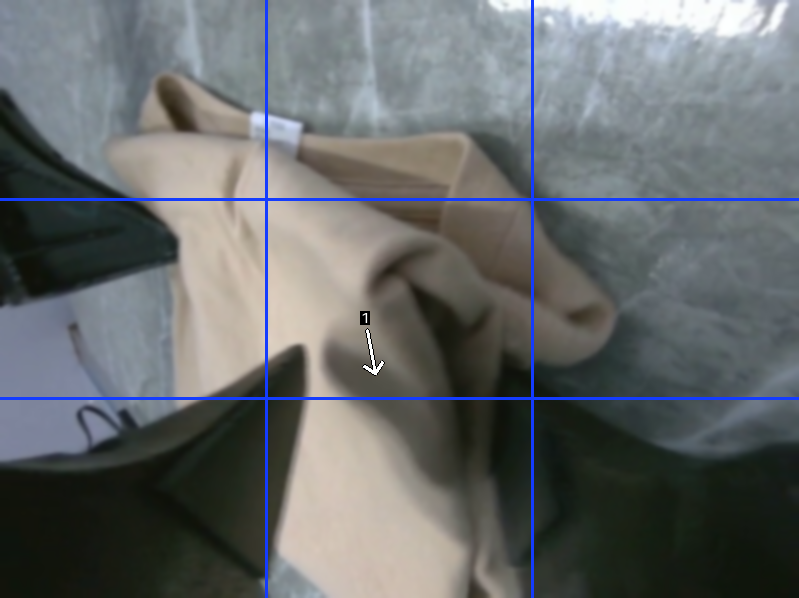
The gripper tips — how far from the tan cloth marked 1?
Approximately 1.7 centimetres.

